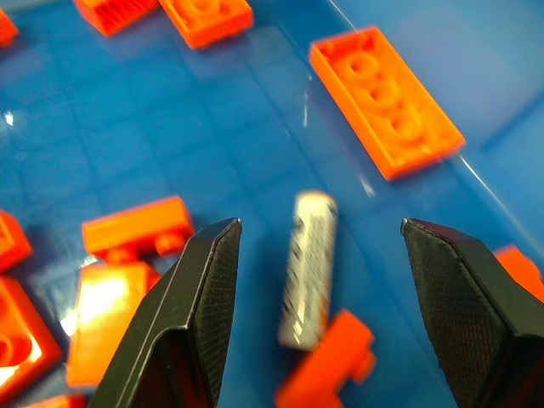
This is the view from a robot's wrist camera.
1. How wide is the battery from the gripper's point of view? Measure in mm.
Roughly 15 millimeters
